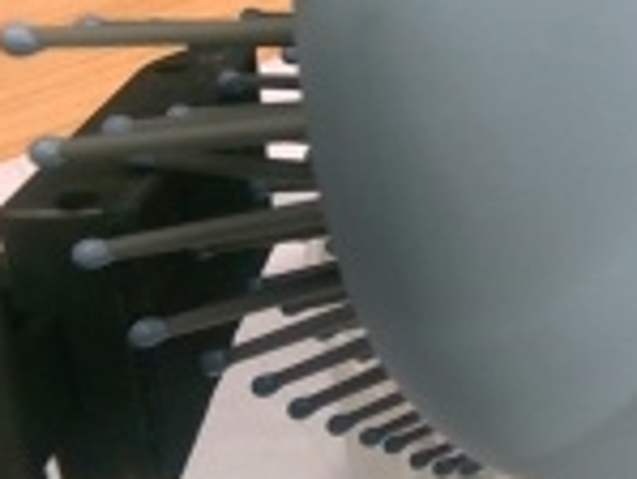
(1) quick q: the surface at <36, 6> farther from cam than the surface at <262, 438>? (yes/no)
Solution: Yes.
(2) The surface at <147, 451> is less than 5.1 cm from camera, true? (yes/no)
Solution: No.
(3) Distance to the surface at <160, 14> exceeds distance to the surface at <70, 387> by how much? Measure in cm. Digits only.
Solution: 25.5
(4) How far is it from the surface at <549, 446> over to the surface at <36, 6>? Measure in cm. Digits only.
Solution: 29.9
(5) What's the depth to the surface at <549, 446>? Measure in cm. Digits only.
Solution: 9.5
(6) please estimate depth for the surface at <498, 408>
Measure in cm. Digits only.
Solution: 8.8
